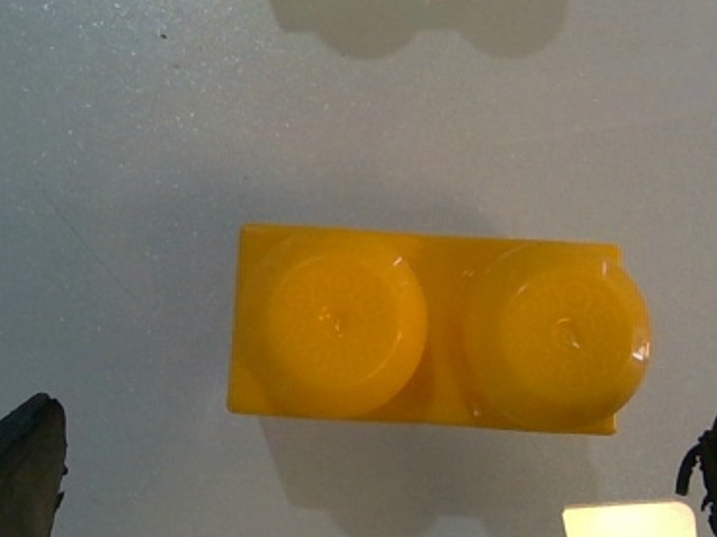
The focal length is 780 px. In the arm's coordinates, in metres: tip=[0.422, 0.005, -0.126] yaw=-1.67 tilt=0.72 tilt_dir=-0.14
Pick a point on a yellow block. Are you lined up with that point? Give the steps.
Yellow block: pixel (437, 329)
Going straight down, the gripper lands at: (375, 428)
Error right in the picture ≈ 0.011 m
Error up in the picture ≈ 0.015 m
Picture right, in the arm's axes = (cos(yaw), sin(yaw)) = (cos(-1.67), sin(-1.67)) = (-0.099, -0.995)
Picture up, in the arm's axes = (-sin(yaw), cos(yaw)) = (0.995, -0.099)
Move = error right × picture right + error up × picture up = 0.011 × (-0.099, -0.995) + 0.015 × (0.995, -0.099) = (0.014, -0.012) m
New position = tip + move = (0.422, 0.005) + (0.014, -0.012) = (0.436, -0.007) m
Length of the move = √(0.014² + (-0.012)²) = 0.018 m
Lined up (within 0.02 m)? 0.018 < 0.02, so yes
